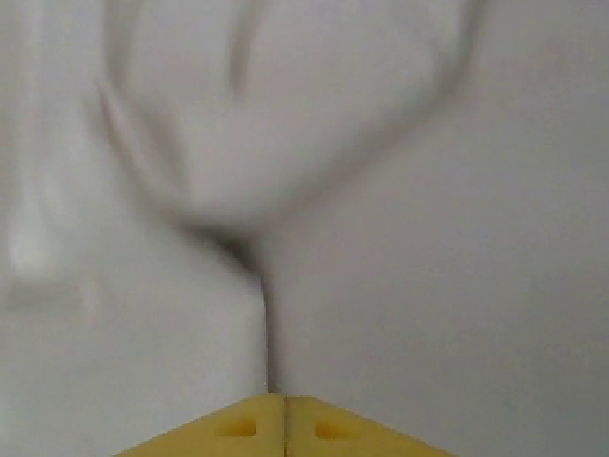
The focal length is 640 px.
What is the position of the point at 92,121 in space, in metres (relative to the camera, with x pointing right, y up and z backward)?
(-0.074, 0.037, -0.219)

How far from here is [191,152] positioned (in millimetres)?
196

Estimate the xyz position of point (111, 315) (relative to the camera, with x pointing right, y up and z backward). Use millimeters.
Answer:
(-66, -30, -219)

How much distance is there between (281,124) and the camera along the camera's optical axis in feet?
0.581

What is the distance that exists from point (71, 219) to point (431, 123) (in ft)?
0.455

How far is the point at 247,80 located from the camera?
0.599 ft

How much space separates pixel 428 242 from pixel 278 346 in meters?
0.054

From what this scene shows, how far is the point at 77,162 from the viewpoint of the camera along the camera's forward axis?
22.5 centimetres

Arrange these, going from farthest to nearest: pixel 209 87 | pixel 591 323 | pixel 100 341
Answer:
pixel 100 341, pixel 209 87, pixel 591 323

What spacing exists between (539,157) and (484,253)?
0.025 metres

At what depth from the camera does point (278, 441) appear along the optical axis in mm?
77

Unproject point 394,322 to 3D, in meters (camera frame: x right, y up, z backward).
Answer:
(0.022, -0.023, -0.163)

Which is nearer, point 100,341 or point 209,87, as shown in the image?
point 209,87

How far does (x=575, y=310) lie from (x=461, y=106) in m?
0.052

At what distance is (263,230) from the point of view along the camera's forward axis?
18.3cm

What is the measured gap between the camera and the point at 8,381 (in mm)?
254

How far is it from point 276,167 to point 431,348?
0.209 feet

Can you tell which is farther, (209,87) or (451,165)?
(209,87)

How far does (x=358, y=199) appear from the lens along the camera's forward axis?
166 millimetres

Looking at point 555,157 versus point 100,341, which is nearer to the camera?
point 555,157

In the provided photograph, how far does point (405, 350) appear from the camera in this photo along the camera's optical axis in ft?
0.530

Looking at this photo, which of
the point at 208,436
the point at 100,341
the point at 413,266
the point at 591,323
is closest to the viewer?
the point at 208,436

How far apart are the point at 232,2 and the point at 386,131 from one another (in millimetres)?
63
